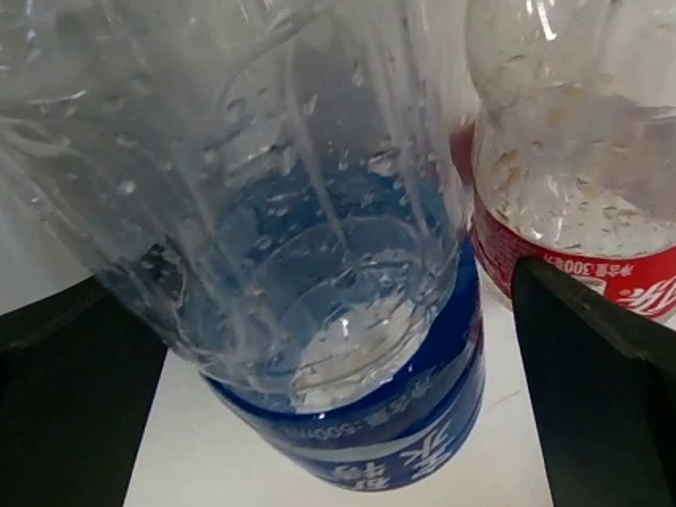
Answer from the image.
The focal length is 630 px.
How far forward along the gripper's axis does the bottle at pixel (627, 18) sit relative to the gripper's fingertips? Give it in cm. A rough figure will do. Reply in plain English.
1 centimeter or so.
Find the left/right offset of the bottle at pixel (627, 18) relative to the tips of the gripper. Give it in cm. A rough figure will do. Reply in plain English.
Something like 5 centimeters to the right.
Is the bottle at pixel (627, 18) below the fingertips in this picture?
No.
